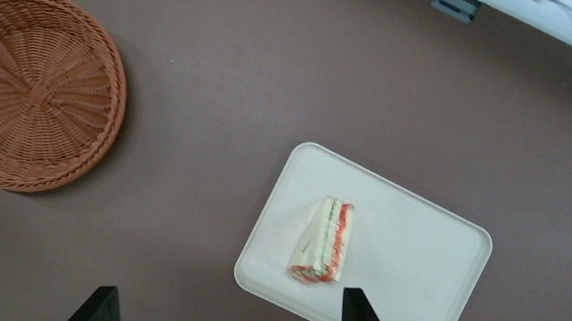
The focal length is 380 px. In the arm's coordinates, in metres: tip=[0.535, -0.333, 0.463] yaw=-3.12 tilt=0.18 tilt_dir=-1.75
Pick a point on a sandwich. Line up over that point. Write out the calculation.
Sandwich: pixel (323, 242)
Where the gripper would land: (243, 205)
Error right in the image ≈ 0.116 m
Error up in the image ≈ -0.049 m
Image right, in the arm's axes = (cos(yaw), sin(yaw)) = (cos(-3.12), sin(-3.12)) = (-1.000, -0.022)
Image up, in the arm's axes = (-sin(yaw), cos(yaw)) = (0.022, -1.000)
Move = error right × image right + error up × image up = 0.116 × (-1.000, -0.022) + (-0.049) × (0.022, -1.000) = (-0.117, 0.046) m
Target = tip + move = (0.535, -0.333) + (-0.117, 0.046) = (0.418, -0.287) m
Length of the move = √((-0.117)² + 0.046²) = 0.126 m
Lined up before moving (within 0.02 m)? 0.126 ≥ 0.02, so no
